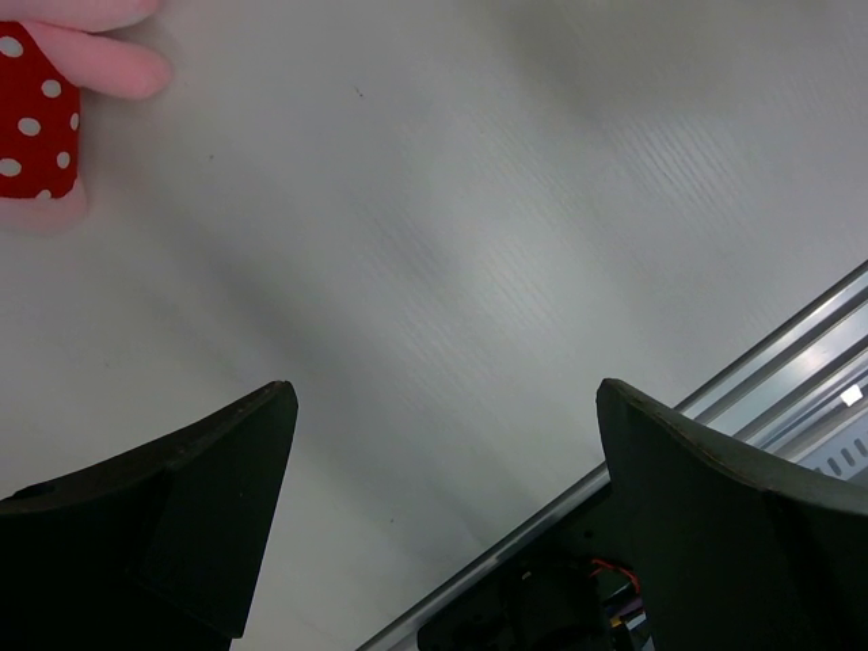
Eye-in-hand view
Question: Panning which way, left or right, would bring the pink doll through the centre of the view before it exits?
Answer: Left

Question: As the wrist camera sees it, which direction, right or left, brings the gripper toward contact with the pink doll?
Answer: Left

